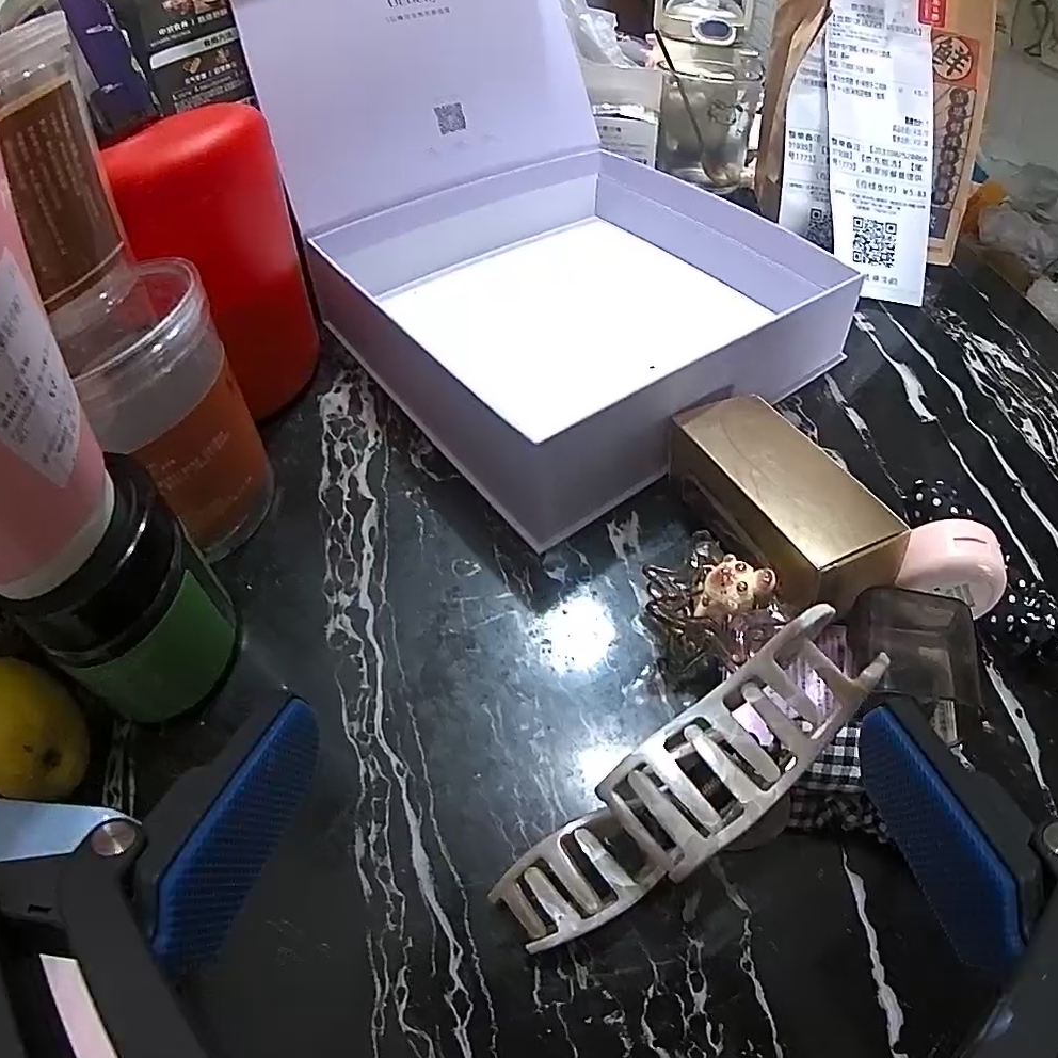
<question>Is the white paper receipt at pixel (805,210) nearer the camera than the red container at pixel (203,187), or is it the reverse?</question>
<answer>The red container.</answer>
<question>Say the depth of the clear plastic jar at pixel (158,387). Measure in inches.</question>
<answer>7.6 inches.</answer>
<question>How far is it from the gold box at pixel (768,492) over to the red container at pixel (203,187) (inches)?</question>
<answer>10.1 inches.</answer>
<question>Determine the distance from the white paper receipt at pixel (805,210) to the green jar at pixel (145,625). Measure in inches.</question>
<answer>17.1 inches.</answer>
